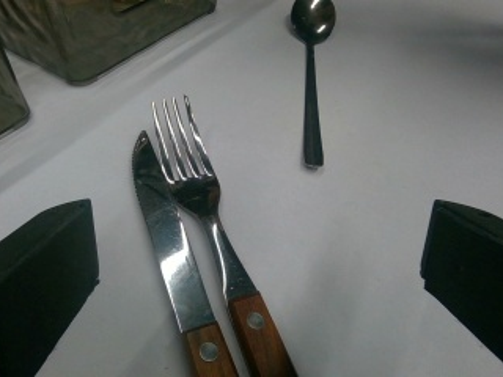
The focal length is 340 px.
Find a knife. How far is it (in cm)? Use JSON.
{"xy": [212, 363], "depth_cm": 10.9}
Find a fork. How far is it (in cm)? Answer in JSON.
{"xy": [187, 168], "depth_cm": 17.1}
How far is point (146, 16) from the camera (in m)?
0.222
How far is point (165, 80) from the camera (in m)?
0.220
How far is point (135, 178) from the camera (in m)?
0.162
